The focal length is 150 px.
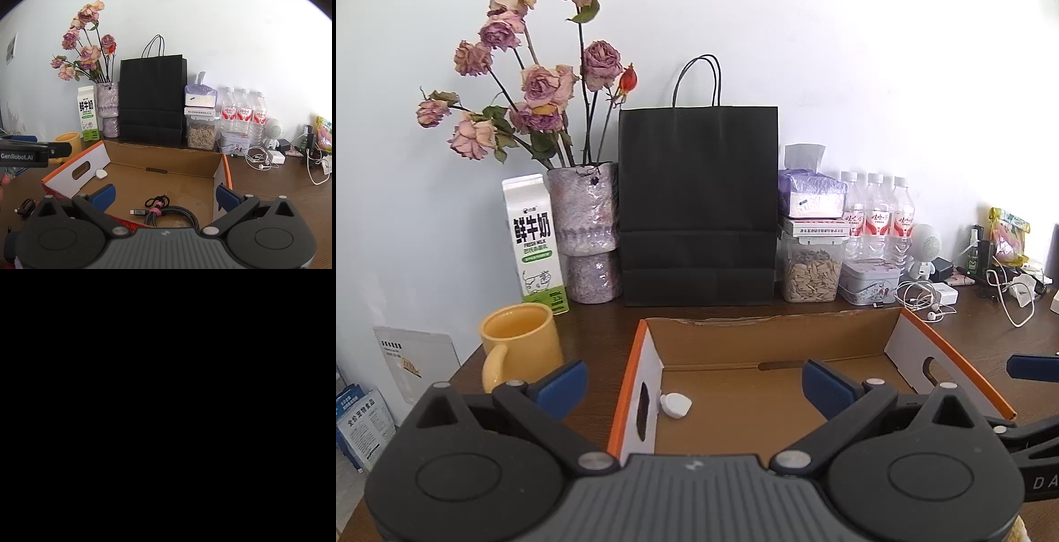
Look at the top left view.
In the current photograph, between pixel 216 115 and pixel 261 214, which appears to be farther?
pixel 216 115

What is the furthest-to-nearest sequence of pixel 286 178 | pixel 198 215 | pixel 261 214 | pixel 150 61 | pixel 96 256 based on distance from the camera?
1. pixel 150 61
2. pixel 286 178
3. pixel 198 215
4. pixel 261 214
5. pixel 96 256

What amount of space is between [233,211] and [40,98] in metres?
1.34

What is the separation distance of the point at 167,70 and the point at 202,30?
24.7cm

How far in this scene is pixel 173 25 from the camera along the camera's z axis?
0.48 meters

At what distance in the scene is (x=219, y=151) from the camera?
51.0 centimetres

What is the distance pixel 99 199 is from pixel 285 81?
2.302 feet

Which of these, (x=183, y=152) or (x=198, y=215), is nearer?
(x=198, y=215)

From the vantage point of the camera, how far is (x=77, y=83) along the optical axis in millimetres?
709

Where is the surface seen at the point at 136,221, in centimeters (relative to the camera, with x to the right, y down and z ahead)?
(-5.3, 12.8, 24.8)

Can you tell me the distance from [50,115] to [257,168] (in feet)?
4.10

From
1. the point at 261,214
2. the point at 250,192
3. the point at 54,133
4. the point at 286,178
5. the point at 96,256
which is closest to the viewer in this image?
the point at 96,256

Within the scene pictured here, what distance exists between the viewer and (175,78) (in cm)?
46.9

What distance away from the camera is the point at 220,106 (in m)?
0.55

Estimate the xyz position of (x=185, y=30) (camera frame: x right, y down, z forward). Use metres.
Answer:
(0.076, -0.478, 0.478)

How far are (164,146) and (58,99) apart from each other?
0.79 metres

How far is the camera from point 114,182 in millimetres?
351

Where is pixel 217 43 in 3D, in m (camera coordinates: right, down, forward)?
(0.197, -0.410, 0.470)

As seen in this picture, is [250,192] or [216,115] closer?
[250,192]

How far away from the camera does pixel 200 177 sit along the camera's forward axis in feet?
1.21

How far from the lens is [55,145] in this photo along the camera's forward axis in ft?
0.48

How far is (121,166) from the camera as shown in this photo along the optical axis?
0.42 m

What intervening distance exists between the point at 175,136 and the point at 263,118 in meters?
0.34
